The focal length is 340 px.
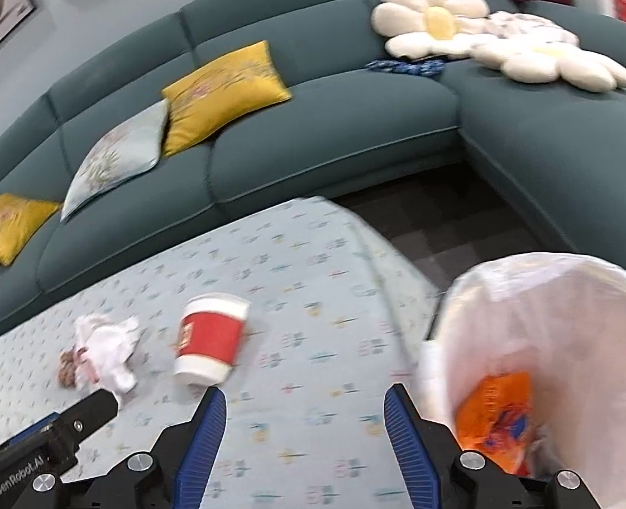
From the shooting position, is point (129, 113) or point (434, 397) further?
point (129, 113)

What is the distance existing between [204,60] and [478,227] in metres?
1.176

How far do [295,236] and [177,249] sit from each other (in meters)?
0.205

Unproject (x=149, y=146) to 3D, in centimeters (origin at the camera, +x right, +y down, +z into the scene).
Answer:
(-51.2, -36.0, 98.6)

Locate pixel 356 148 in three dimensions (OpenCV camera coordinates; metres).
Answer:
(0.109, -0.270, 0.849)

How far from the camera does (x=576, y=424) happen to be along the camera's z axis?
28.6 cm

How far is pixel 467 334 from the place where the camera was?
0.288 metres

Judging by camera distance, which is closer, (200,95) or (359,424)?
(359,424)

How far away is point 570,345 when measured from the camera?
30.5 cm

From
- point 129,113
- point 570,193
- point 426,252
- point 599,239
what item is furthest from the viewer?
point 129,113

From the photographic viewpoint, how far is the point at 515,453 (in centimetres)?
28.4

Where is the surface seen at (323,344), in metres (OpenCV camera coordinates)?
(0.010, 0.083, 0.315)

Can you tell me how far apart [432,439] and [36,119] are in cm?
188.9

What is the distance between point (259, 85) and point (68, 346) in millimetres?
872

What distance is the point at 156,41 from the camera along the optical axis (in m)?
1.147

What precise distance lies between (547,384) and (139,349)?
1.697ft

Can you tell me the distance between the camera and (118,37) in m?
1.176

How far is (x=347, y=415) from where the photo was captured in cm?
25.7

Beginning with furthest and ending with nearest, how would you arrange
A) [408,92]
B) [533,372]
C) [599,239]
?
[408,92], [599,239], [533,372]

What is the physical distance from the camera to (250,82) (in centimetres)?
97.1

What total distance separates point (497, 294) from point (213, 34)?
1.423 meters

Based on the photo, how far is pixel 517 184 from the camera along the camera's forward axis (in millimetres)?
622

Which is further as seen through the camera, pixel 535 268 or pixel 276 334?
pixel 276 334
